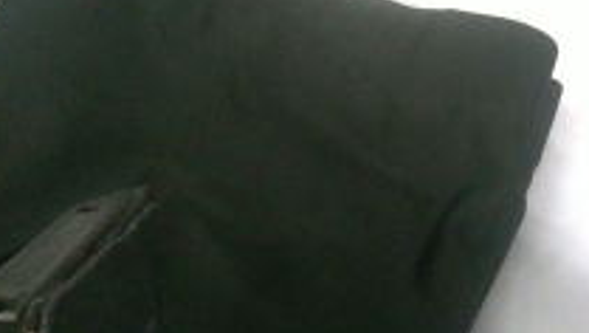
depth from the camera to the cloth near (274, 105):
187 mm
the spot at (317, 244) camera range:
163 mm
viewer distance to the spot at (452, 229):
162 mm
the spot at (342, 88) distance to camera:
188 mm
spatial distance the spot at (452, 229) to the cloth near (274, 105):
65 mm
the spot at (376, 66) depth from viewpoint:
190 mm
